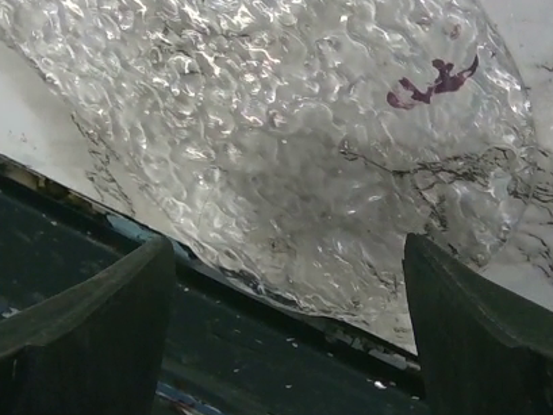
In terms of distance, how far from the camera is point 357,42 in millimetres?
136

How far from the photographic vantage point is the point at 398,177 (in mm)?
153

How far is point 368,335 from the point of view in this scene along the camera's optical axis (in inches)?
7.51

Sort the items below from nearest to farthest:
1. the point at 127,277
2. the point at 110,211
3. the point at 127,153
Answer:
the point at 127,277 < the point at 127,153 < the point at 110,211

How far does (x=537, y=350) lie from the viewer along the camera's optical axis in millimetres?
66

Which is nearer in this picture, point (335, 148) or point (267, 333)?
point (335, 148)

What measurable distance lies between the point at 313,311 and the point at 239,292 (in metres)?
0.028

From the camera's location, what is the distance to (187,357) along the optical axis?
22.4cm

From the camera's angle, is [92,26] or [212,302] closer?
[92,26]

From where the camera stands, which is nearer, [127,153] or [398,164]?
[398,164]

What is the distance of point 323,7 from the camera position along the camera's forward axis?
134 mm

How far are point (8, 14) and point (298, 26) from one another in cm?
9.2

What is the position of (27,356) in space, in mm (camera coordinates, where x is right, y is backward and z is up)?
(-34, -76, -20)

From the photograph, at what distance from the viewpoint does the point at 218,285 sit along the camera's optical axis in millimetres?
199

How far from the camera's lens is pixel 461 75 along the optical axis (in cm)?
13.2

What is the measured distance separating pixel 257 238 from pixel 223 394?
0.085 m

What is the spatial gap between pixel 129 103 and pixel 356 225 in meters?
0.081

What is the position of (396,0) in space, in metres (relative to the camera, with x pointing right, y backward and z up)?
(0.030, -0.128, 0.052)

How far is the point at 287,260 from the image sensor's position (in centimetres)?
18.1

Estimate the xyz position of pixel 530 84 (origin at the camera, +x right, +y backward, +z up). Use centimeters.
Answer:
(6.4, -12.8, 3.1)

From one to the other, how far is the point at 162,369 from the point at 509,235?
0.504 ft

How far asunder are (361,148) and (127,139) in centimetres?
7.7

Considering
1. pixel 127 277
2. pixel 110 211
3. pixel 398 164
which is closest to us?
pixel 127 277
